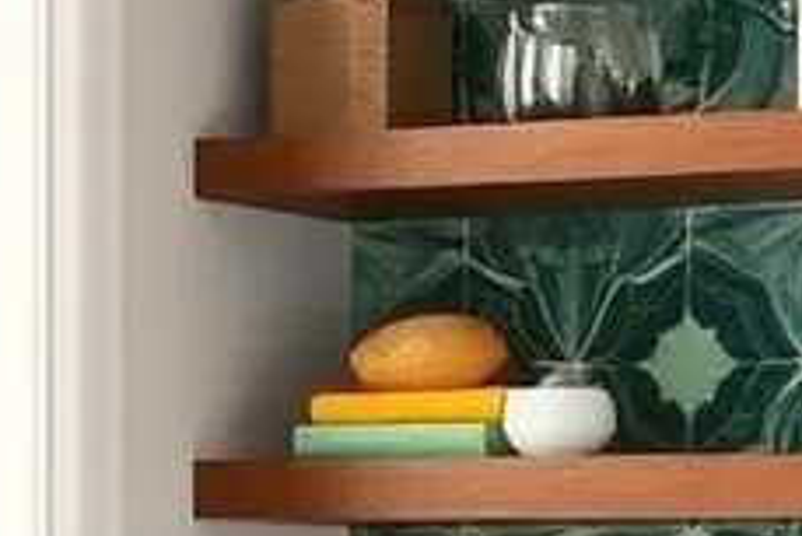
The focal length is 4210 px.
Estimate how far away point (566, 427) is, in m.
3.377
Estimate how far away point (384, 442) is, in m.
3.432
